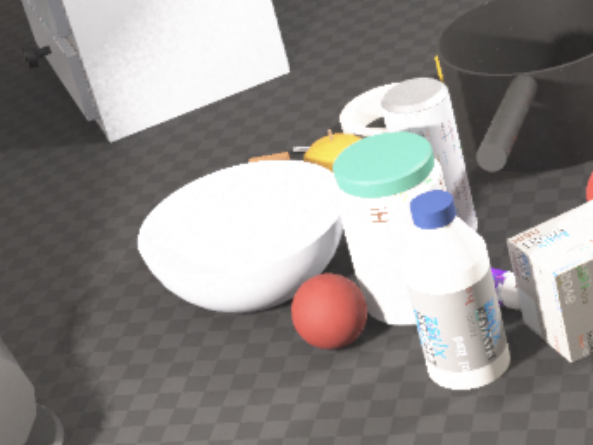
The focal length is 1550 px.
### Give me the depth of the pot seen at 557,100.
1.29 m

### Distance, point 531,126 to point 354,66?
0.33 m

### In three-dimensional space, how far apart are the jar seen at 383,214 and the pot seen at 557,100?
0.24 m

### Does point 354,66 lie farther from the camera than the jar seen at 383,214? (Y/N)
Y

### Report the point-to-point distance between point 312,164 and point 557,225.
0.25 m

